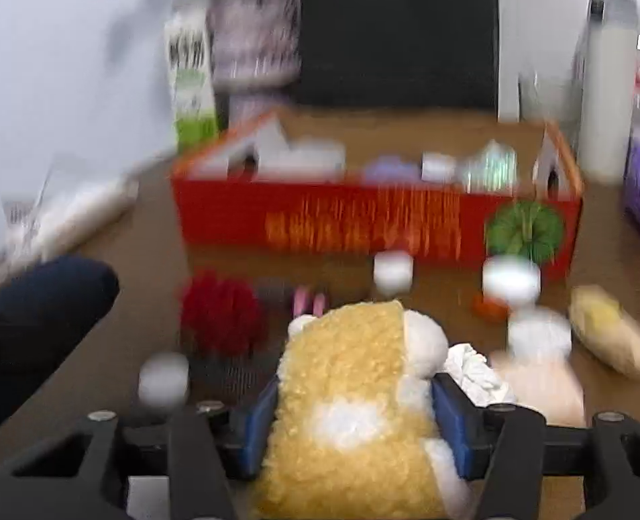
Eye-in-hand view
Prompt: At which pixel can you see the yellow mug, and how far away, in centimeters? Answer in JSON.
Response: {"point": null, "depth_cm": null}

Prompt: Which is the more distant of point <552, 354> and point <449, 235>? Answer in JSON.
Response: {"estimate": "point <449, 235>"}

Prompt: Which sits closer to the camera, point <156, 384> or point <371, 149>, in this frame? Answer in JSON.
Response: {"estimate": "point <156, 384>"}

